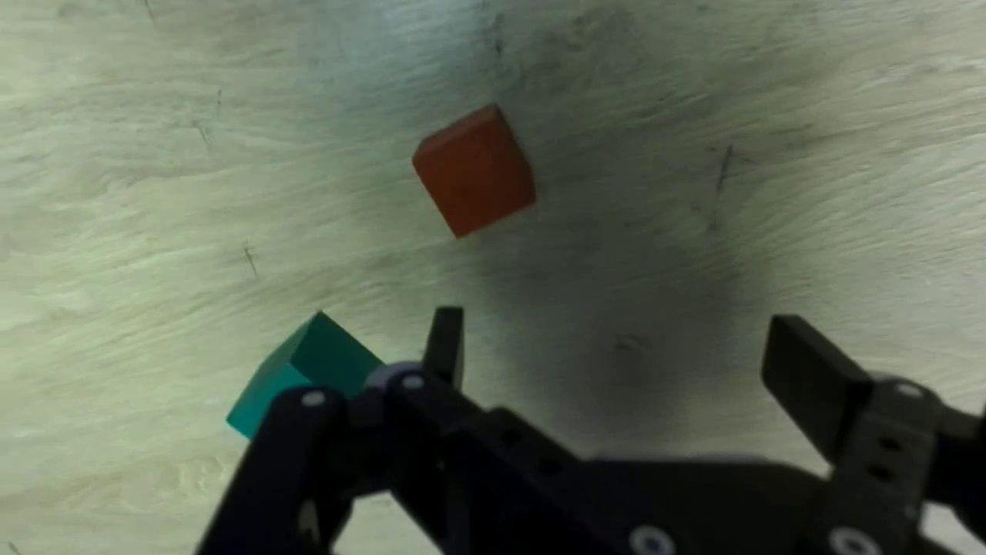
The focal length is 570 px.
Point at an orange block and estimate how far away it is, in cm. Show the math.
Location: (471, 163)
Edges: (430, 195), (519, 149)
Span in pixels = √((519 - 430)² + (195 - 149)²) = 100 px
Real span ≈ 4.1 cm
Depth = focal length · real span / span in pixels = 570 · 4.1 / 100 = 23.4 cm
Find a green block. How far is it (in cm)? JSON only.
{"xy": [323, 359], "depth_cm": 28.4}
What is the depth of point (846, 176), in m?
0.269
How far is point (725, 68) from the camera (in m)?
0.249
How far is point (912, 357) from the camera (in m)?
0.311
